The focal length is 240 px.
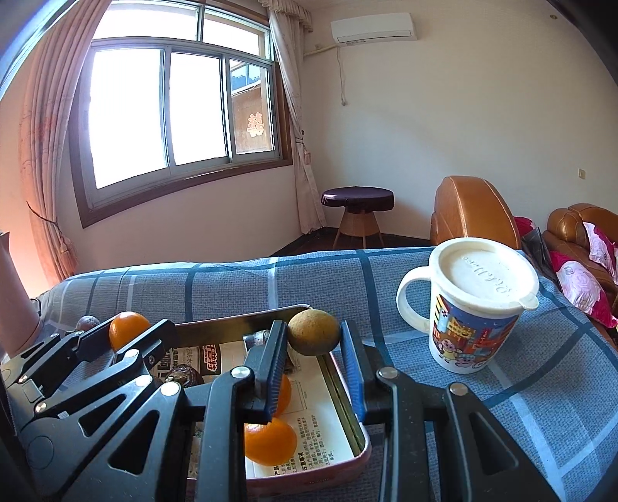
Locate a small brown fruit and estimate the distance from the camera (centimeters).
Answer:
(314, 337), 11.1 centimeters

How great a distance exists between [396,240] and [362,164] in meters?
0.83

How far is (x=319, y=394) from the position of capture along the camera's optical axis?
17.6 cm

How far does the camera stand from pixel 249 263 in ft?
0.93

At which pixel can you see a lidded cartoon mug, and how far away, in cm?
(475, 305), 12.5 cm

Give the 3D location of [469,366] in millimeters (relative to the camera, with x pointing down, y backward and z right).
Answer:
(88, -160, 138)

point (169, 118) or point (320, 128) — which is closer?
point (169, 118)

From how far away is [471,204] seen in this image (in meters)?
0.85

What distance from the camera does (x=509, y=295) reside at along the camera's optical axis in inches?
5.02

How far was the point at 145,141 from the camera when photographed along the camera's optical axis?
0.98 metres

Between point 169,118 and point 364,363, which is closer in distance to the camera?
point 364,363

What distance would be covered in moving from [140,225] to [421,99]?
7.808 feet

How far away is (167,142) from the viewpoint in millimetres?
1080

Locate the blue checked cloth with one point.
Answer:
[522,386]

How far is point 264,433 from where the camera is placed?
0.386 ft

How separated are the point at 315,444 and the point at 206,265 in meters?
0.24

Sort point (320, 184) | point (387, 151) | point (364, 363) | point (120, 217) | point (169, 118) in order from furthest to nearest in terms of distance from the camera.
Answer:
1. point (320, 184)
2. point (387, 151)
3. point (169, 118)
4. point (120, 217)
5. point (364, 363)

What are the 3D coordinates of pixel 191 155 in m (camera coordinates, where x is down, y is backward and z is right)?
(-0.729, -1.302, -0.795)

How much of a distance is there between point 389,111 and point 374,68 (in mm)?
486

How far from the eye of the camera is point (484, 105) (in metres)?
1.32
